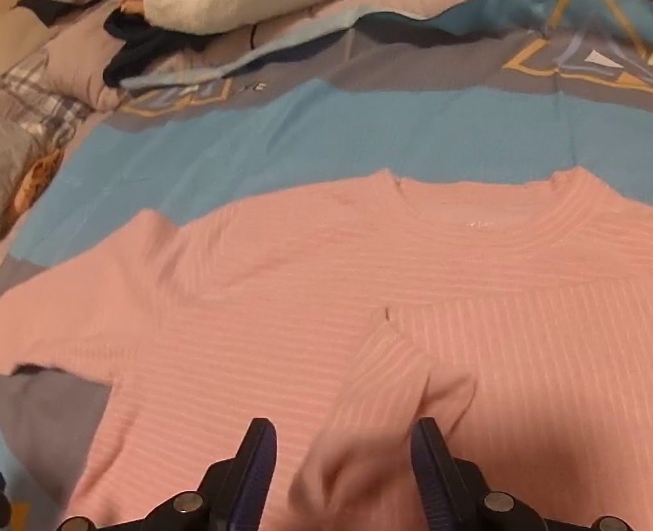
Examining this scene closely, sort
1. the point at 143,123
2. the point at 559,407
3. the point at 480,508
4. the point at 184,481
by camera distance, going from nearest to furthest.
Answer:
the point at 480,508 < the point at 559,407 < the point at 184,481 < the point at 143,123

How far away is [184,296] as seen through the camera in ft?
0.787

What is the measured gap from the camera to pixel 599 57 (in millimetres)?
310

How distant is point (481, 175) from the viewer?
237 millimetres

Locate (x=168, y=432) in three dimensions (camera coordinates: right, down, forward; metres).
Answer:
(-0.085, 0.084, 0.182)

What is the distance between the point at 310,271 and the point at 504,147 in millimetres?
161

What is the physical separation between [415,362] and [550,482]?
0.251ft

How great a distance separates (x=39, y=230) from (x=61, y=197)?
0.057 m

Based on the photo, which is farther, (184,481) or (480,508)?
(184,481)

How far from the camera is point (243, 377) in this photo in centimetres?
18.9

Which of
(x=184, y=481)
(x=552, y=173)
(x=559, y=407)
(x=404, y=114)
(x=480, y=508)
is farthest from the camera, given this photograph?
(x=404, y=114)

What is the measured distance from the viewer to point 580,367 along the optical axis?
0.443 ft

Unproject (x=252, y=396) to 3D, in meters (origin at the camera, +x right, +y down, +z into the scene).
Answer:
(-0.036, 0.062, 0.180)

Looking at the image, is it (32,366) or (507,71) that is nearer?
(32,366)

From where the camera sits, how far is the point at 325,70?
415 mm

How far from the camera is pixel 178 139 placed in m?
0.436

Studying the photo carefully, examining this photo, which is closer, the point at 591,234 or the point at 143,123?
the point at 591,234

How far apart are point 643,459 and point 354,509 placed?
0.386 ft

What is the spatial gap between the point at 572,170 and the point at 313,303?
0.589 feet

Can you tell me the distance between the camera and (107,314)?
256 millimetres

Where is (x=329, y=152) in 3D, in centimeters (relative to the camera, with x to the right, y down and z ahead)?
(0.2, -8.9, 30.2)

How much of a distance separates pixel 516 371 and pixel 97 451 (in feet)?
0.735

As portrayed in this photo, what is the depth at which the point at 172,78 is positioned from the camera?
0.590m
